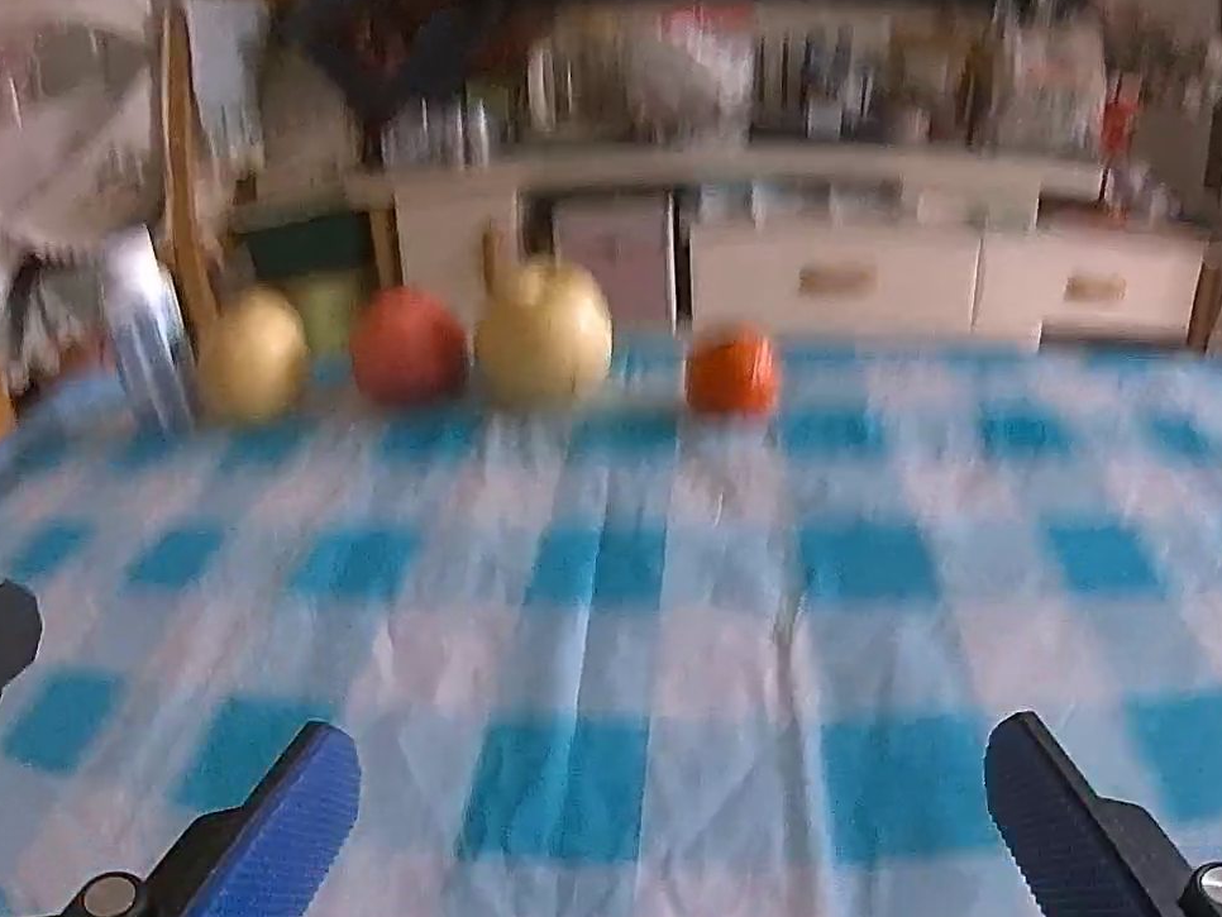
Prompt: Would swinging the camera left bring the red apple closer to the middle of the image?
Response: Yes

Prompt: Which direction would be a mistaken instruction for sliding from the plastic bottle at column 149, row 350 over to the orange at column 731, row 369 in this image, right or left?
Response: Left

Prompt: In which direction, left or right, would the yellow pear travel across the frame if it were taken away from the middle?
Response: Left

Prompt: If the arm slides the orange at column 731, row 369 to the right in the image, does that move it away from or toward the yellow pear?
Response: Away from

